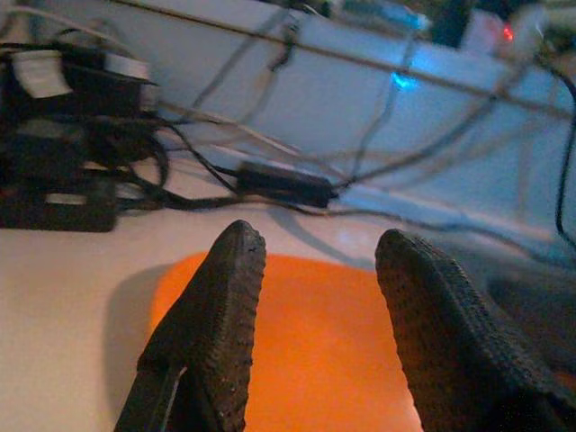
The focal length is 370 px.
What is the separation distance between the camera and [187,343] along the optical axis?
0.199 feet

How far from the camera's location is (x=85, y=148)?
0.969 ft

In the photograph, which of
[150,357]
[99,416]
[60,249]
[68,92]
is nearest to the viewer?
[150,357]

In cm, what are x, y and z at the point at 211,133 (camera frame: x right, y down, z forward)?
(-12.2, -12.4, 52.8)

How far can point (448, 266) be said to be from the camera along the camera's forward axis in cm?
7.6

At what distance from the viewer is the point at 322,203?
0.50 meters

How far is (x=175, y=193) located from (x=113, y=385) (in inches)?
9.63

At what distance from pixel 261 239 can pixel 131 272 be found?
0.20m

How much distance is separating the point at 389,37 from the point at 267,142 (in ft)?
0.69

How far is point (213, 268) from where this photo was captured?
0.08 metres

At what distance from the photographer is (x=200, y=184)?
469mm

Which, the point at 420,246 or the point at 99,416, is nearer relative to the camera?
the point at 420,246

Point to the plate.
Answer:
(316, 351)

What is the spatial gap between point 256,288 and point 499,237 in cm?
54.6

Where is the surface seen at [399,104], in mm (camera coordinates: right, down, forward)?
(140, -153, 487)

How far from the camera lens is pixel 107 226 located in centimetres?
31.1

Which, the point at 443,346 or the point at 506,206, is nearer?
the point at 443,346

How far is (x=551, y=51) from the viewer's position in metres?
0.45
